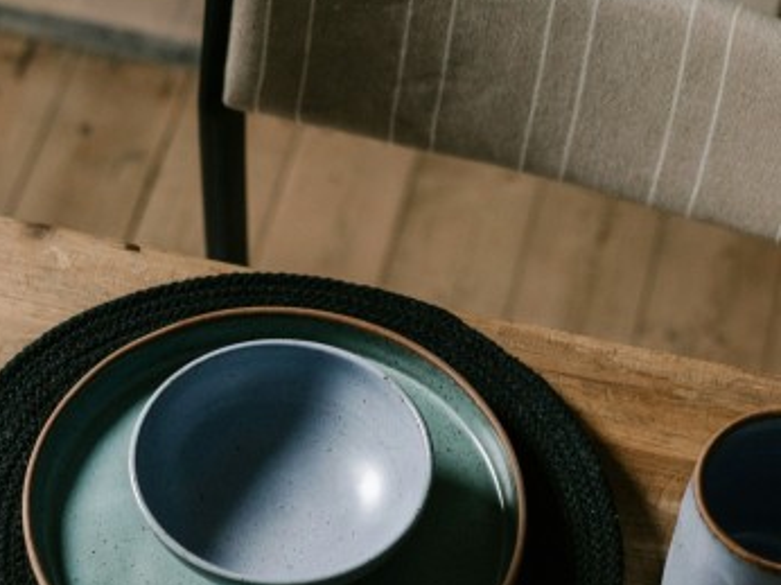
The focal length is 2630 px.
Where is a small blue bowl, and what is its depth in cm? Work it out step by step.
Position in the image: (281, 466)
Edge pixels: (129, 461), (430, 470)
Apparent size = sqrt((430 - 129)**2 + (470 - 461)**2) = 301 px
True size ~ 16.1 cm
Depth = focal length * true size / apparent size = 2630 * 16.1 / 301 = 140.7 cm
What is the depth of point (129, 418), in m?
1.440
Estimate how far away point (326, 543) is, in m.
1.401
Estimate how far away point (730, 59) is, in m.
1.538
